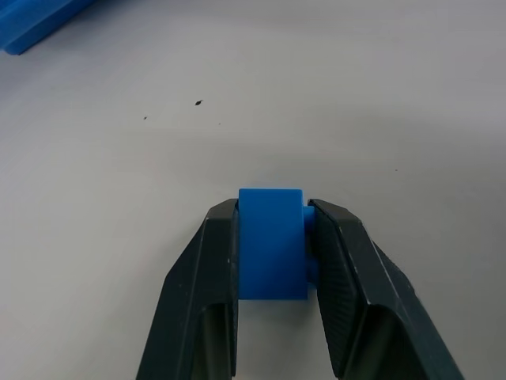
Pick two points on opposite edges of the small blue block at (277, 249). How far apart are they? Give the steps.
True span ≈ 3.0 cm
Edge pixels: (277, 188), (278, 299)
Apparent span = √((278 − 277)² + (299 − 188)²) = 111 px
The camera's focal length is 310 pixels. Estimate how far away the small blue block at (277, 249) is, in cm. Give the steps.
Distance from the camera = focal length × true span ÷ apparent span = 310 × 3.0 ÷ 111 = 8.4 cm
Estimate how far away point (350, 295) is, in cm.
6.1
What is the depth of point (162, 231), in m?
0.104
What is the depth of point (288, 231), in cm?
8.6
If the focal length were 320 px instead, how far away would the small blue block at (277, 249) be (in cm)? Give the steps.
Distance from the camera = focal length × true span ÷ apparent span = 320 × 3.0 ÷ 111 = 8.6 cm
